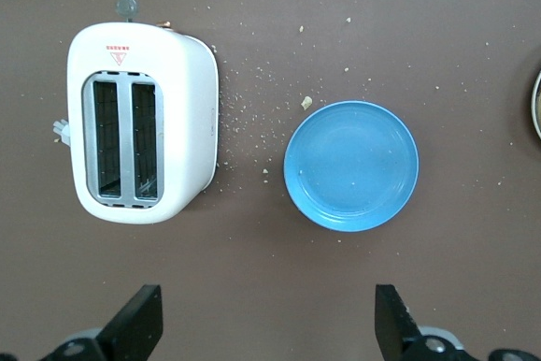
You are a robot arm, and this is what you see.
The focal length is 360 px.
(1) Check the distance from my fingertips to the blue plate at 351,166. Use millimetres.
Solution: 403 mm.
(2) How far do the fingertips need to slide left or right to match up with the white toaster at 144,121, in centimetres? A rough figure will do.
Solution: Left: 16 cm.
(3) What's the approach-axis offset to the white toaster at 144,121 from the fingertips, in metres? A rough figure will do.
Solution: 0.26 m.
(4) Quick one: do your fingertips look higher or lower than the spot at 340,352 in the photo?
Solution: Higher.
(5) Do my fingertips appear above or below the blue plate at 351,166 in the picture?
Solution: Below.
